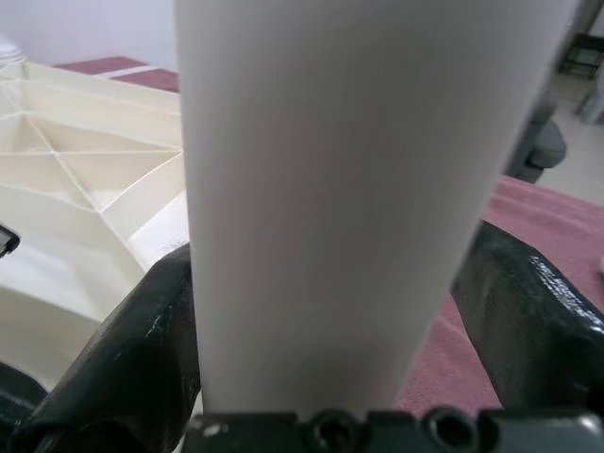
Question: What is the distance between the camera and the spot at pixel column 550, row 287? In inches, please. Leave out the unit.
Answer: 2.5

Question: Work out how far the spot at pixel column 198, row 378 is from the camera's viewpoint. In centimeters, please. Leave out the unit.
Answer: 6.9

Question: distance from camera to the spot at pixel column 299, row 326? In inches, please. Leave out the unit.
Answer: 2.3

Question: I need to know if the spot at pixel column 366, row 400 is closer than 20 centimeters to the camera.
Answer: Yes

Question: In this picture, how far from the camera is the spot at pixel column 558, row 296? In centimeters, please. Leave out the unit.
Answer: 6.3

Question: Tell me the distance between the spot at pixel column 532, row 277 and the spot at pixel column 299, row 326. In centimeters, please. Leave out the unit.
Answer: 4.2

